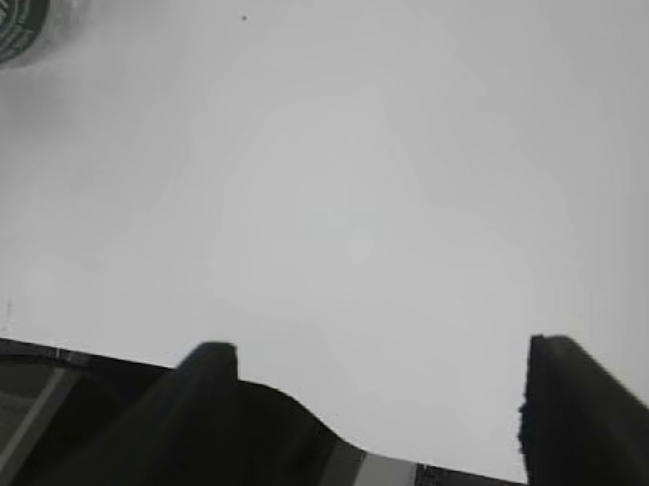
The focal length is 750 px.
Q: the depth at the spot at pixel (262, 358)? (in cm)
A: 35.2 centimeters
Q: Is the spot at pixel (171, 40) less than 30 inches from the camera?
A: Yes
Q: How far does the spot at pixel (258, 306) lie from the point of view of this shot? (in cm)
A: 34.8 centimeters
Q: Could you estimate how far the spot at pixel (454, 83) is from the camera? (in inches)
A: 12.2 inches
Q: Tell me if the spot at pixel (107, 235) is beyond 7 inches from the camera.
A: Yes
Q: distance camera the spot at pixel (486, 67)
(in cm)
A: 30.6 centimeters
